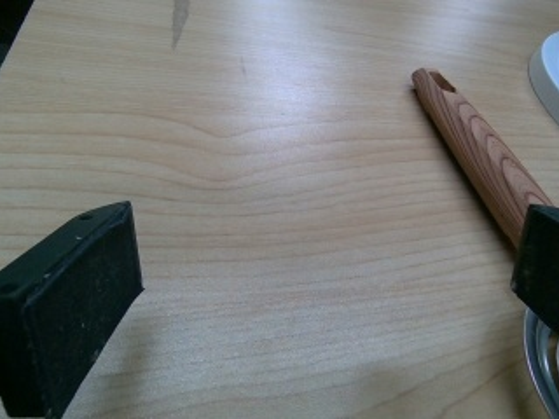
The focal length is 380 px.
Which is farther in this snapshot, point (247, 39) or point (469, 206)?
point (247, 39)

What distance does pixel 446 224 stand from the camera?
0.498ft

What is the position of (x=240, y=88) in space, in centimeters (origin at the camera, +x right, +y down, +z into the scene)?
(-1.9, -5.8, 18.3)

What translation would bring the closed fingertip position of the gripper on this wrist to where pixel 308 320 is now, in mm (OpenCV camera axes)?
(-3, 27, 4)

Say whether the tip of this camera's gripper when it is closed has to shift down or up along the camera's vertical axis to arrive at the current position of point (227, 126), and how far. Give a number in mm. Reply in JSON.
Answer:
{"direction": "up", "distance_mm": 43}

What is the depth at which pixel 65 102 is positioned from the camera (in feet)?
0.515

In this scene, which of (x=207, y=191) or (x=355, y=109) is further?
(x=355, y=109)

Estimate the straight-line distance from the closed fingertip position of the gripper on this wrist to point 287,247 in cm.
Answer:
2.2

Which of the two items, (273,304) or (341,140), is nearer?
(273,304)

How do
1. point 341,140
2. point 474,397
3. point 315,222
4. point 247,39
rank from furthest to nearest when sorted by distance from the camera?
point 247,39 > point 341,140 > point 315,222 > point 474,397

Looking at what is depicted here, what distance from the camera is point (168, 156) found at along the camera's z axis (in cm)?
14.8

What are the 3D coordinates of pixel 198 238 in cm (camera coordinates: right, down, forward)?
(-2.7, 1.0, 12.8)

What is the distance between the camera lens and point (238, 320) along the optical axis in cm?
11.4

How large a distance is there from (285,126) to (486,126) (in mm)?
92

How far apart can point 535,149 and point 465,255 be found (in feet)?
0.317

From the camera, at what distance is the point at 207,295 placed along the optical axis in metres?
0.117

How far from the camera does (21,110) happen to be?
0.150 metres

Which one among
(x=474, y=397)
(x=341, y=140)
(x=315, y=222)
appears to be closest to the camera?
(x=474, y=397)

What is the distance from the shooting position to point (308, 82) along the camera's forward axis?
196 mm

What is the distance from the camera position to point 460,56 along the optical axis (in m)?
0.246

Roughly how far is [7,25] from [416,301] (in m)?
1.440

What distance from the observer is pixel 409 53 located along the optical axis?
0.775ft

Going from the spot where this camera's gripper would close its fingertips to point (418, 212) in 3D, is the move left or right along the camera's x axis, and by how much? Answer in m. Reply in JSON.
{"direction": "right", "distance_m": 0.045}

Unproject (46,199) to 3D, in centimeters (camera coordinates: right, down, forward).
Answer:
(-7.8, -0.3, 12.7)

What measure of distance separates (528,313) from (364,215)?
6.4 cm

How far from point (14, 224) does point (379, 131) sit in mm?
151

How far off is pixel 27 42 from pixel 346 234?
169mm
